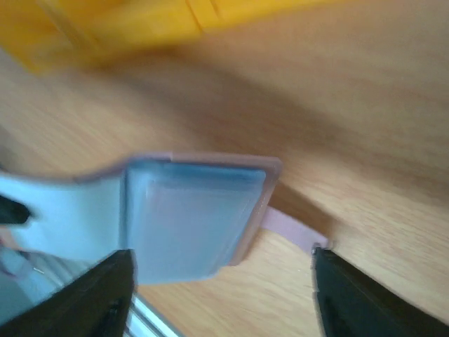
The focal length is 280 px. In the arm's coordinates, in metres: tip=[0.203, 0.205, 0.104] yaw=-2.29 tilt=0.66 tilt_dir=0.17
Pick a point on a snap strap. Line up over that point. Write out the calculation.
Snap strap: pixel (289, 229)
Going straight down, the gripper lands at: (304, 210)
Error right in the picture ≈ -0.009 m
Error up in the picture ≈ -0.014 m
Picture right, in the arm's axes = (cos(yaw), sin(yaw)) = (cos(-2.29), sin(-2.29)) = (-0.659, -0.752)
Picture up, in the arm's axes = (-sin(yaw), cos(yaw)) = (0.752, -0.659)
Move = error right * picture right + error up * picture up = -0.009 * (-0.659, -0.752) + (-0.014) * (0.752, -0.659) = (-0.005, 0.016) m
New position = tip + move = (0.203, 0.205) + (-0.005, 0.016) = (0.198, 0.221) m
Distance to move = sqrt((-0.005)^2 + 0.016^2) = 0.017 m
Lined up already (within 0.02 m)? 0.017 < 0.02, so yes
